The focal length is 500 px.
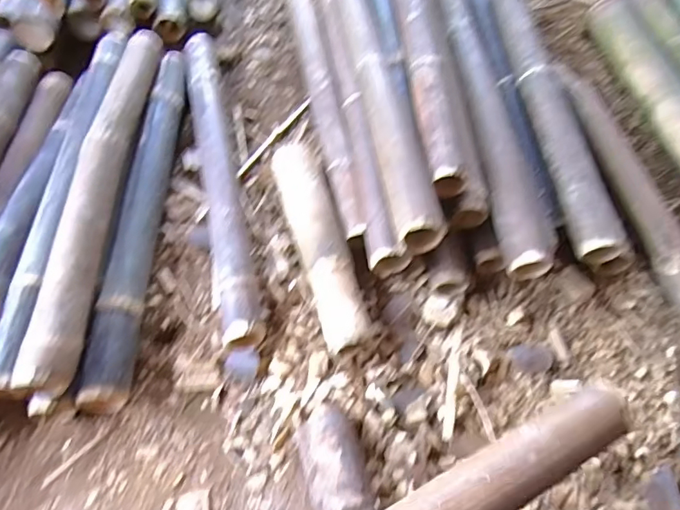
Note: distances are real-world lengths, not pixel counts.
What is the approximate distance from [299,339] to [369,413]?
13.5 centimetres

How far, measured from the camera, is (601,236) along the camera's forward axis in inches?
25.70

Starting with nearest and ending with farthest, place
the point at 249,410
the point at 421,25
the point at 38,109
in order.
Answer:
the point at 249,410 → the point at 421,25 → the point at 38,109

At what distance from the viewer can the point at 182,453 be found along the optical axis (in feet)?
2.090

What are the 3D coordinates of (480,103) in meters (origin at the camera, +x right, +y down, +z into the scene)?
(0.221, -0.237, 0.780)

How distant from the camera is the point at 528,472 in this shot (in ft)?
1.449

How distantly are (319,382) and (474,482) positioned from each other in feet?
0.863

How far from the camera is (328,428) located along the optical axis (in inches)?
22.99

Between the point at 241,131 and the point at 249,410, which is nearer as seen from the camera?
the point at 249,410

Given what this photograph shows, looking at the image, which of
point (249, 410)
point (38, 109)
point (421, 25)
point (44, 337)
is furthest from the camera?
point (38, 109)

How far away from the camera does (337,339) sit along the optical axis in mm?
644

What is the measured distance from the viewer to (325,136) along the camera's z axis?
2.729ft

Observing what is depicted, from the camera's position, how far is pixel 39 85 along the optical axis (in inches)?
35.59

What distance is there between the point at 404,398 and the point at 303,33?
696 millimetres

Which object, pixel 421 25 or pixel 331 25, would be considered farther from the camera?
pixel 331 25

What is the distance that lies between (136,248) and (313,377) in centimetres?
32.4

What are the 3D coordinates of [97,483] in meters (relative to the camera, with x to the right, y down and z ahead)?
(-0.299, 0.283, 0.613)

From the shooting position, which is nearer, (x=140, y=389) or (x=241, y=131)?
(x=140, y=389)

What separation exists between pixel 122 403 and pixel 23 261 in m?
0.252

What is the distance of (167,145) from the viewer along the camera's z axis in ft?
2.828

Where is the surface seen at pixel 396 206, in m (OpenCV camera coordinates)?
(0.072, -0.062, 0.634)

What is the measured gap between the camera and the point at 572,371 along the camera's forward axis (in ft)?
2.189

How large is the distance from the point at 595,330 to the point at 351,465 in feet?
1.281
